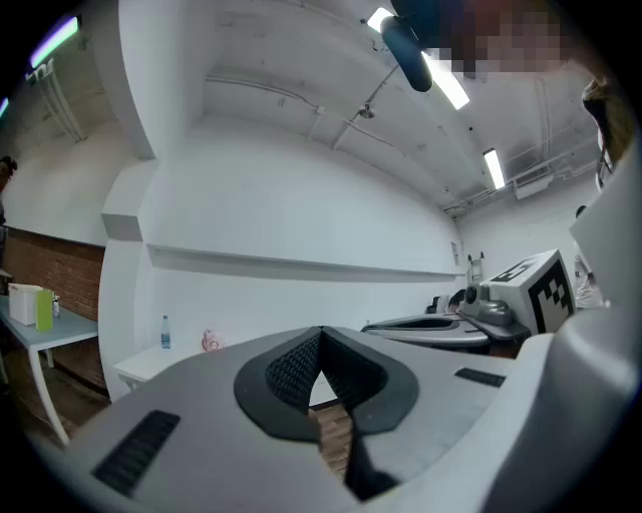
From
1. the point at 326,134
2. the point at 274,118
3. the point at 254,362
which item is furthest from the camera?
the point at 326,134

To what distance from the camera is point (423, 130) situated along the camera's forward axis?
1.31m

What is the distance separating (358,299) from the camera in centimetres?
150.1

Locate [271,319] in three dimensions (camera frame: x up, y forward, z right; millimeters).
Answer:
(-516, 1133, -396)

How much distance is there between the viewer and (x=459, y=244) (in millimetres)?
2808

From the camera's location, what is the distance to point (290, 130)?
1.45 metres

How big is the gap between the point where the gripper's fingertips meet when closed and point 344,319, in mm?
1419

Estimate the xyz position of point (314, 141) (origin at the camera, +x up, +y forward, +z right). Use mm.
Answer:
(1346, 1547, -73)

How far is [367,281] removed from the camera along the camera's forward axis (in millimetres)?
1597

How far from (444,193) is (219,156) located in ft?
11.59

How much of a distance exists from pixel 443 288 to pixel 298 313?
8.711 feet

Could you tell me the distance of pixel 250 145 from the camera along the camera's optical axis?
1202 mm

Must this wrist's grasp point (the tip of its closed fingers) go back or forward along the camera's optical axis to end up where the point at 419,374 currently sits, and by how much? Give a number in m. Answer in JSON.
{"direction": "back", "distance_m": 0.064}

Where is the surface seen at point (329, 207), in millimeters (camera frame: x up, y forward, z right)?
(449, 1394, 84)

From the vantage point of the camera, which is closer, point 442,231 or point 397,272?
point 397,272

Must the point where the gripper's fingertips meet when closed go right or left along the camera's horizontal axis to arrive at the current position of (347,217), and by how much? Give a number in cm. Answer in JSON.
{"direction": "right", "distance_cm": 25.7}

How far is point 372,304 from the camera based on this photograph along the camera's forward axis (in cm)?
156.0

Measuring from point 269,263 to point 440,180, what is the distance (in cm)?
292.4

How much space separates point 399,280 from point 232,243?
1888mm

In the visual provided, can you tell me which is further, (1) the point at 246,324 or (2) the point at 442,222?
(2) the point at 442,222

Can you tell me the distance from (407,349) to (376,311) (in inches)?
67.00

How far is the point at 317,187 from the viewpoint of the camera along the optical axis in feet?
4.56

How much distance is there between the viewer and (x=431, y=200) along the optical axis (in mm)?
2529

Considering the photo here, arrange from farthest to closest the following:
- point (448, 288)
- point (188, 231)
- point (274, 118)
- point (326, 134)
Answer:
point (448, 288) > point (326, 134) > point (274, 118) > point (188, 231)

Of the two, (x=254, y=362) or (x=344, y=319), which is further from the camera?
(x=344, y=319)

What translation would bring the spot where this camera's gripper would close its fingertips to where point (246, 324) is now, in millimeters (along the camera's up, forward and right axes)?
(-483, 936, -584)

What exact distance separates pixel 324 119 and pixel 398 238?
1.63 metres
